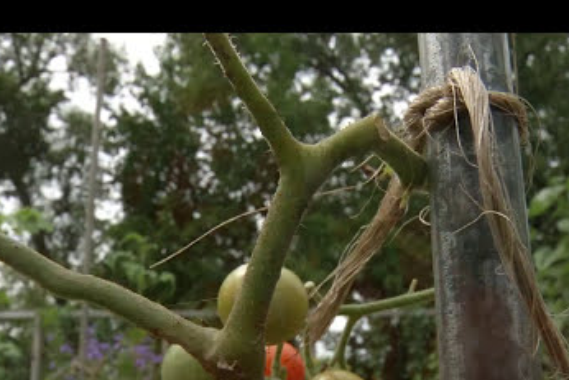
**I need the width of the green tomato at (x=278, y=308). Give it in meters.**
0.033 meters

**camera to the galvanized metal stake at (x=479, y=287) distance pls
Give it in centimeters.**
37.7 centimeters

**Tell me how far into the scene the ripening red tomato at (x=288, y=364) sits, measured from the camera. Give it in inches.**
18.2 inches

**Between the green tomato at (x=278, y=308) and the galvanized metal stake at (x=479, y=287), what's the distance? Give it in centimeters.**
7.3 centimeters

